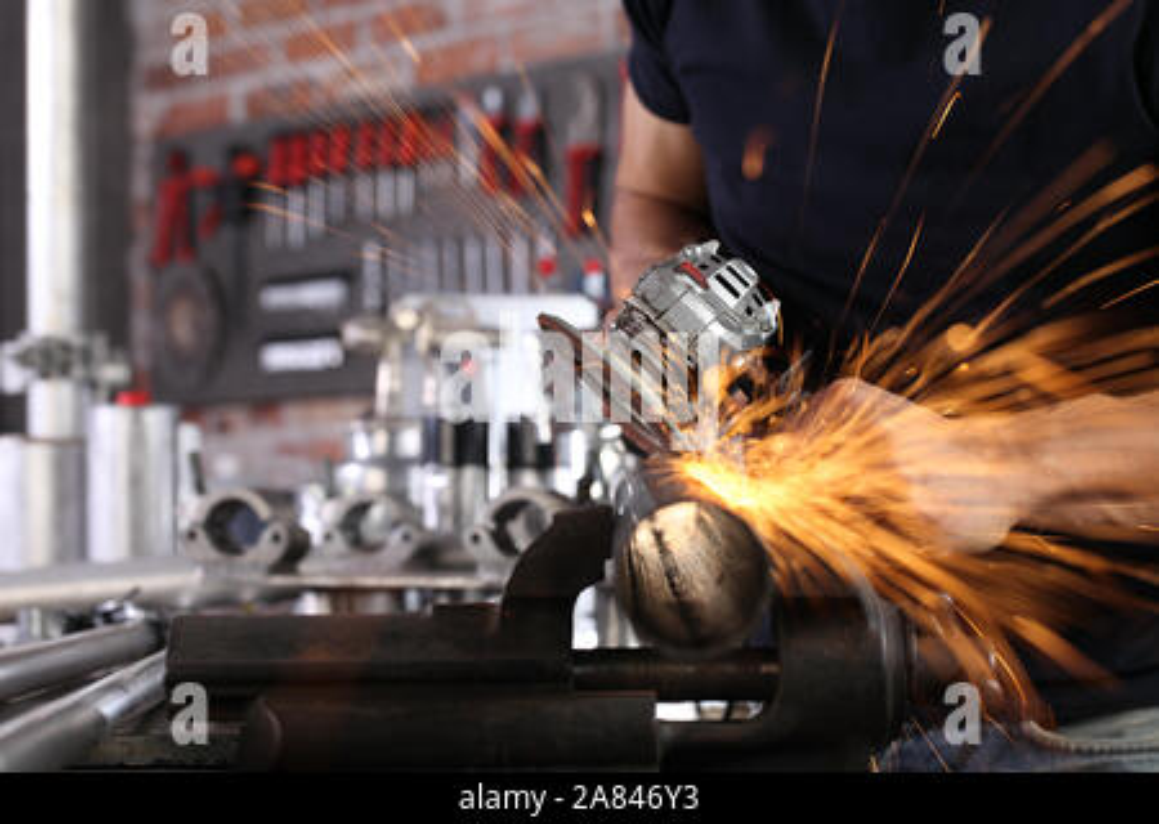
Input: Let me know the depth of the surface at [158, 505]. (in centimeters) A rough figure will do.
Output: 128 cm.
Input: the depth at the hand tool on pegboard at [583, 158], in centimeters? A rough figure will do.
Output: 186 cm.
Input: Work out how far the metal pipe at [132, 482] is from the surface at [181, 248]. (in centimeters) A rough figure will do.
Output: 99 cm.
Input: Estimate the distance between the camera and the machined metal part at [544, 678]. (in centimeters) A rough figure will do.
Output: 75 cm.
